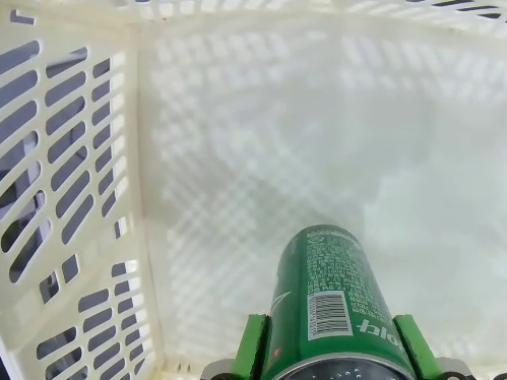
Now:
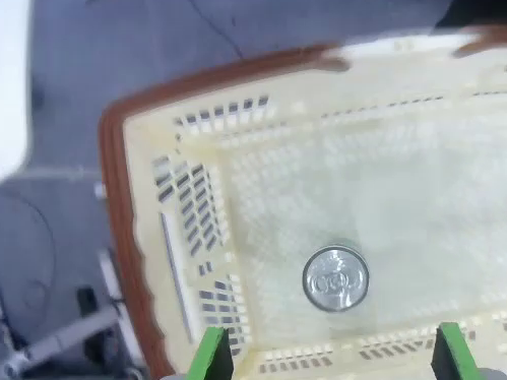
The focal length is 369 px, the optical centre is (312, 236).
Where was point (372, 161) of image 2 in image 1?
[422, 99]
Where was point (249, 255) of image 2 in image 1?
[162, 223]
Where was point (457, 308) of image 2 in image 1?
[475, 354]
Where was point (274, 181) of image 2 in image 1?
[230, 94]
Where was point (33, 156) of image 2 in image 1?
out of view
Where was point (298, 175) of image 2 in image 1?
[278, 91]
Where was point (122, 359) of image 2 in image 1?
hidden
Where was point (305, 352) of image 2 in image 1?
out of view
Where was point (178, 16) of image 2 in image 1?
out of view
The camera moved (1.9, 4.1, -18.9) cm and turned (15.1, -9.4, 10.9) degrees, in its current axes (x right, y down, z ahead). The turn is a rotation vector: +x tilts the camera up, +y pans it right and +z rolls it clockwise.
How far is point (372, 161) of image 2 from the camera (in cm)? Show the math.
Same point in image 1: (422, 99)
Lens distortion: too large to triangulate
Estimated depth ≈ 38.5 cm
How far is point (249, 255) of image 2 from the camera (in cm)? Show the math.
Same point in image 1: (162, 223)
Lens distortion: too large to triangulate
Estimated depth ≈ 41.0 cm
